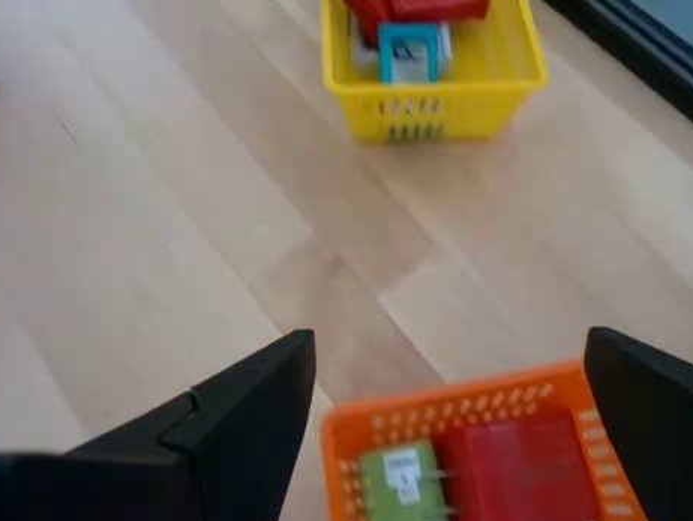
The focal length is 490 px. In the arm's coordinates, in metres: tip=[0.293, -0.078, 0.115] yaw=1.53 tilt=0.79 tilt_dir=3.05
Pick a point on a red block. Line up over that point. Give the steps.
Red block: pixel (521, 494)
Going straight down, the gripper lands at: (428, 403)
Gap right in the picture ≈ 0.036 m
Gap up in the picture ≈ -0.031 m
Picture right, in the arm's axes = (cos(yaw), sin(yaw)) = (cos(1.53), sin(1.53)) = (0.041, 0.999)
Picture up, in the arm's axes = (-sin(yaw), cos(yaw)) = (-0.999, 0.041)
Move = gap right × picture right + gap up × picture up = 0.036 × (0.041, 0.999) + (-0.031) × (-0.999, 0.041) = (0.032, 0.035) m
New position = tip + move = (0.293, -0.078) + (0.032, 0.035) = (0.325, -0.043) m
Distance to move = √(0.032² + 0.035²) = 0.047 m
Lined up before the move (within 0.02 m)? 0.047 ≥ 0.02, so no
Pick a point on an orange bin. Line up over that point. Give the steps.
Orange bin: pixel (371, 425)
Going straight down, the gripper lands at: (428, 403)
Gap right in the picture ≈ -0.021 m
Gap up in the picture ≈ -0.007 m
Picture right, in the arm's axes = (cos(yaw), sin(yaw)) = (cos(1.53), sin(1.53)) = (0.041, 0.999)
Picture up, in the arm's axes = (-sin(yaw), cos(yaw)) = (-0.999, 0.041)
Move = gap right × picture right + gap up × picture up = -0.021 × (0.041, 0.999) + (-0.007) × (-0.999, 0.041) = (0.006, -0.021) m
New position = tip + move = (0.293, -0.078) + (0.006, -0.021) = (0.299, -0.099) m
Distance to move = √(0.006² + (-0.021)²) = 0.022 m
Lined up before the move (within 0.02 m)? 0.022 ≥ 0.02, so no
